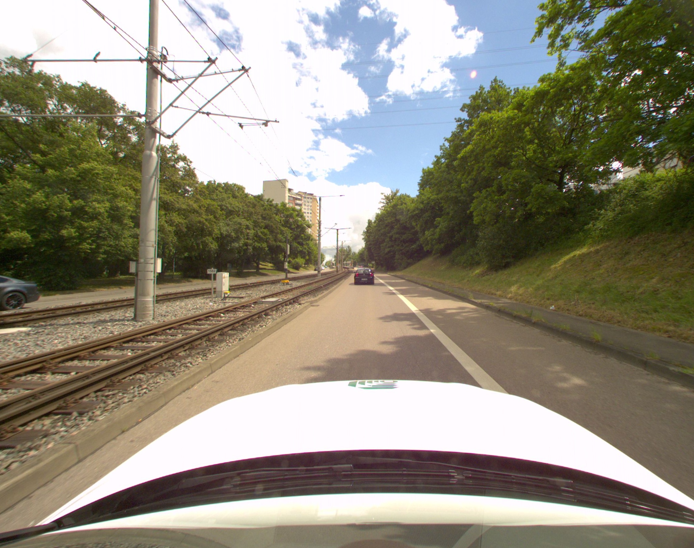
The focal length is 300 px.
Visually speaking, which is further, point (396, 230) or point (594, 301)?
point (396, 230)

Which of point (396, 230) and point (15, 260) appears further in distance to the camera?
point (396, 230)

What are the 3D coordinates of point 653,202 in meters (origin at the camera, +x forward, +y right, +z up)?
(11.22, 12.28, 2.80)

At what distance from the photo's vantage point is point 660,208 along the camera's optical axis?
10348 mm

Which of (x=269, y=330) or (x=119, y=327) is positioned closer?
(x=269, y=330)

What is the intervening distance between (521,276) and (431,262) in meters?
31.3

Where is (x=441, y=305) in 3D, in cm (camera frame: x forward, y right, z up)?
(1141, 366, -119)

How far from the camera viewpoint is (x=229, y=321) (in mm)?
9016

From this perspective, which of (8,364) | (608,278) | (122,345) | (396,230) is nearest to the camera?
(8,364)

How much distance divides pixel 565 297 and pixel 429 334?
5.38 m

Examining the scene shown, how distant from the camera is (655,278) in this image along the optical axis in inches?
291

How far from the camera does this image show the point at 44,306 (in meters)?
12.8

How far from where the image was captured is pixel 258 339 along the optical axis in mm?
6534

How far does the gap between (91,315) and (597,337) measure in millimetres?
13389

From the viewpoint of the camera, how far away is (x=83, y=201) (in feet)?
60.7

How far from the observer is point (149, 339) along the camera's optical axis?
6.91m

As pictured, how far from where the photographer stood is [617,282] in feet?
27.2

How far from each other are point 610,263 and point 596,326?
4991 mm

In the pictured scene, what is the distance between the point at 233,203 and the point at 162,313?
26.9 meters

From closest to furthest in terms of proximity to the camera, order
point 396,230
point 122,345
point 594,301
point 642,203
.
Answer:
point 122,345
point 594,301
point 642,203
point 396,230

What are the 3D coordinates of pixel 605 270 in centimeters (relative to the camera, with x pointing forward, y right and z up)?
(951, 860, 12)

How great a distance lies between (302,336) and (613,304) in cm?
764

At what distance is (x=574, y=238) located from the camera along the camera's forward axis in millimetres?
13982
